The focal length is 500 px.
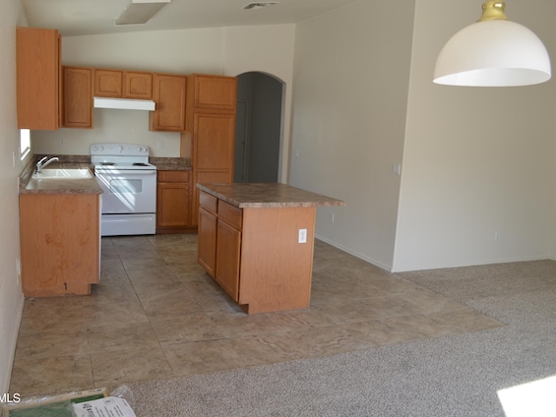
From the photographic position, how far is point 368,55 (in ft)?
18.4

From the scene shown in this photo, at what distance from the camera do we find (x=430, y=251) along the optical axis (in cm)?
549

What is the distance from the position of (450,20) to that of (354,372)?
374cm

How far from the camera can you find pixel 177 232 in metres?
6.68

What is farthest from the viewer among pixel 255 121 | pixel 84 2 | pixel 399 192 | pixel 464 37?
pixel 255 121

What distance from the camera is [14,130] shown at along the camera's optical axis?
3500 mm

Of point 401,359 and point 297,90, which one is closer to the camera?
point 401,359

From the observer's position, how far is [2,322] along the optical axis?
2.51 meters

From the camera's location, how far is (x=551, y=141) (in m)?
6.13

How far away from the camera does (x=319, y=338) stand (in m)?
3.51

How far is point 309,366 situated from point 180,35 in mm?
5184

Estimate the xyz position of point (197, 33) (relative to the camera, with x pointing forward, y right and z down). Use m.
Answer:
(6.85, -1.10, -2.38)

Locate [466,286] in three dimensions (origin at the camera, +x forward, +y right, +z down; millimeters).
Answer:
(4996, 1856, 769)

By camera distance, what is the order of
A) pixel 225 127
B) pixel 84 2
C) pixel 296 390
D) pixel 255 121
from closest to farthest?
pixel 296 390
pixel 84 2
pixel 225 127
pixel 255 121

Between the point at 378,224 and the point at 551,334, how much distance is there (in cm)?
206

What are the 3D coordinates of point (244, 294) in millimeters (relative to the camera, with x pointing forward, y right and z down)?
(3872, -258, 663)

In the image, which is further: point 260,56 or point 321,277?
point 260,56

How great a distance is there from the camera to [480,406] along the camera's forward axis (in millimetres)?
2733

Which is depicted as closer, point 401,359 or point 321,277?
point 401,359

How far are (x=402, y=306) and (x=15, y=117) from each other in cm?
338

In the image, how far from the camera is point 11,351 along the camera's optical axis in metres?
2.85

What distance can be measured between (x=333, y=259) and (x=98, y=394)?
3617 mm

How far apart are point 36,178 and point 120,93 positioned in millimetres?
2121
